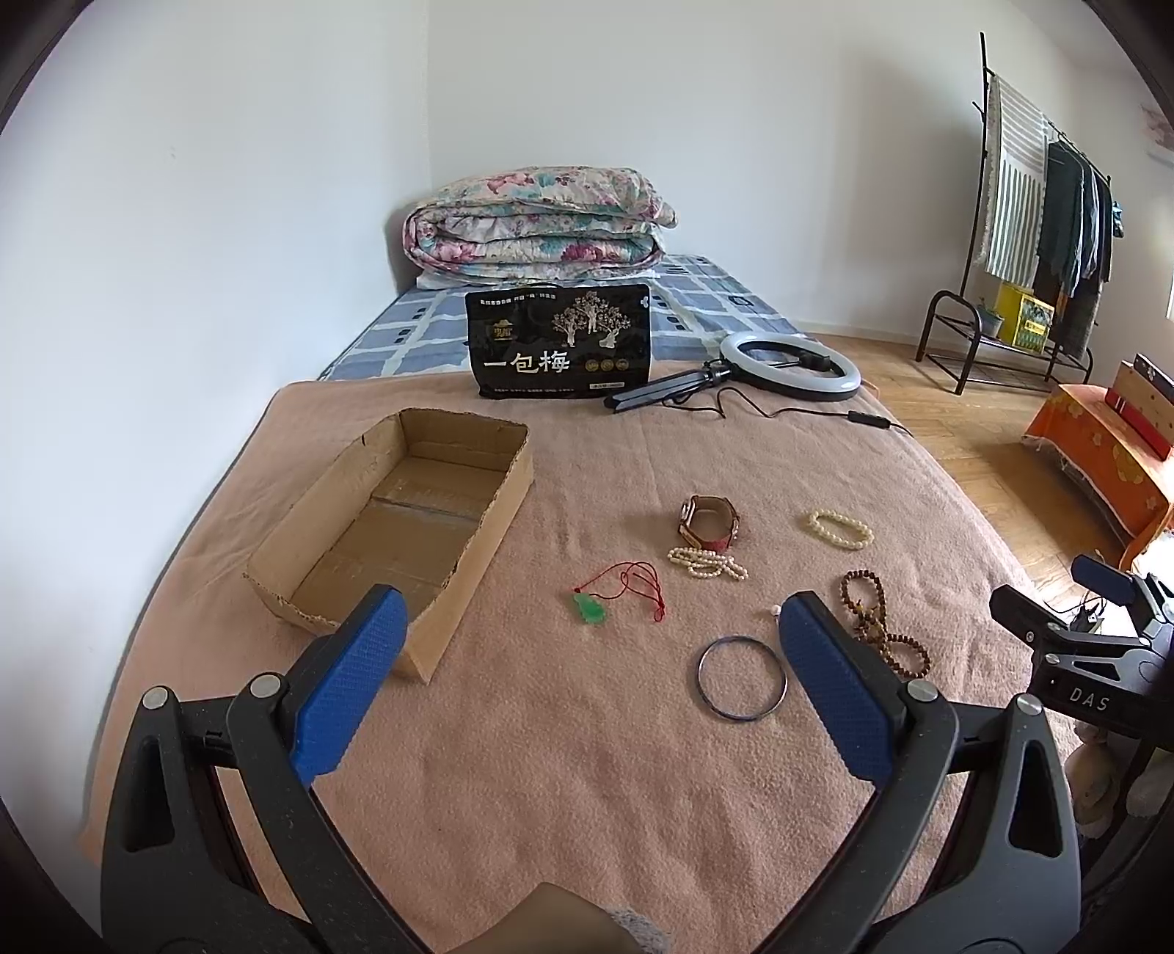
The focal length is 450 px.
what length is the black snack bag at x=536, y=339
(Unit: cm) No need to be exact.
The length of the black snack bag at x=536, y=339 is about 23cm.
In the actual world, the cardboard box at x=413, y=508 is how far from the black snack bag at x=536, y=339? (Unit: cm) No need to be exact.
The direct distance between the cardboard box at x=413, y=508 and the black snack bag at x=536, y=339 works out to 27cm.
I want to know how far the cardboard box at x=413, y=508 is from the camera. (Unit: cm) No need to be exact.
The distance from the camera to the cardboard box at x=413, y=508 is 42cm.
